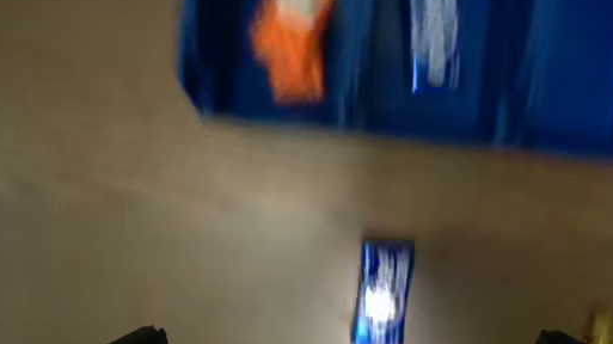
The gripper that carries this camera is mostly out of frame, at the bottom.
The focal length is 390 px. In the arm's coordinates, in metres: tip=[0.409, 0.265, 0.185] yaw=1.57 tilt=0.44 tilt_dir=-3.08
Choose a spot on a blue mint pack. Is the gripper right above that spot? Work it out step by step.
Blue mint pack: at (387, 253)
Going straight down, the gripper lands at: (366, 237)
Error right in the picture ≈ 0.016 m
Error up in the picture ≈ -0.008 m
Picture right, in the arm's axes = (cos(yaw), sin(yaw)) = (cos(1.57), sin(1.57)) = (0.001, 1.000)
Picture up, in the arm's axes = (-sin(yaw), cos(yaw)) = (-1.000, 0.001)
Move = error right × picture right + error up × picture up = 0.016 × (0.001, 1.000) + (-0.008) × (-1.000, 0.001) = (0.008, 0.016) m
New position = tip + move = (0.409, 0.265) + (0.008, 0.016) = (0.417, 0.281) m
Distance to move = √(0.008² + 0.016²) = 0.018 m
Lined up (within 0.02 m)? 0.018 < 0.02, so yes
